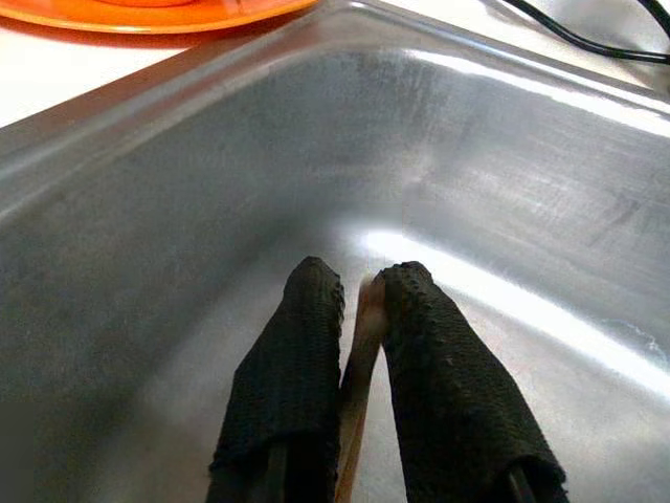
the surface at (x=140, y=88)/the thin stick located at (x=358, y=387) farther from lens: surface at (x=140, y=88)
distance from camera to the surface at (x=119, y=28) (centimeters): 18.9
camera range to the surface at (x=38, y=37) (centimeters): 19.8
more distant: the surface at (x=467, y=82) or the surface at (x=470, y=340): surface at (x=467, y=82)
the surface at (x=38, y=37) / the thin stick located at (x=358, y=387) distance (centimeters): 22.5
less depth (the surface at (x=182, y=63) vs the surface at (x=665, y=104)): surface at (x=182, y=63)
